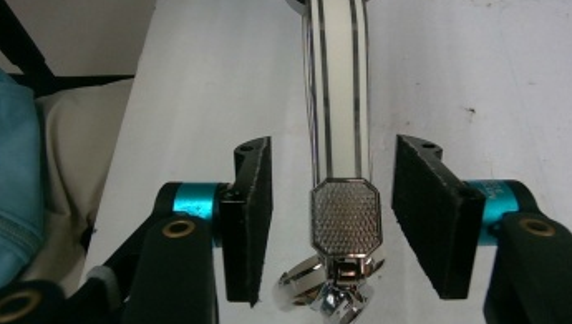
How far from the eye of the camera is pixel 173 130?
26.4cm

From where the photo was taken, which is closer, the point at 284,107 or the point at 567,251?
the point at 567,251

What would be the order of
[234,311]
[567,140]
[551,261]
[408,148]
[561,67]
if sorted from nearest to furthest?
[551,261], [408,148], [234,311], [567,140], [561,67]

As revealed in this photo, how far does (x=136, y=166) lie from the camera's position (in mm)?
253

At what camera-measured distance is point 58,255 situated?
14.05 inches

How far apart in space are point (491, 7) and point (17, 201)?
45.8cm

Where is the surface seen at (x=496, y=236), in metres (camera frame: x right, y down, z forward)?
(0.047, 0.017, 0.079)

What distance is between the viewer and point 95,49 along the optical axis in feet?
3.46

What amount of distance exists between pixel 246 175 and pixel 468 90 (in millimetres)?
243

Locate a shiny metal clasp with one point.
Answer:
(329,291)

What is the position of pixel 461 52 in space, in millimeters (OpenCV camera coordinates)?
(143, -89, 285)

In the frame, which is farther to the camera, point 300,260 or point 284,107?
point 284,107

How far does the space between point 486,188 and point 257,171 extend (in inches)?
2.18

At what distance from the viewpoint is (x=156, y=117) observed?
269 millimetres

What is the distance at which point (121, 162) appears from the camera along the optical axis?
0.26 meters

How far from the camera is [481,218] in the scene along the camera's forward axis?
0.251 feet

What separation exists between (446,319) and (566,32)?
0.851 feet

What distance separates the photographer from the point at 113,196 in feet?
0.80
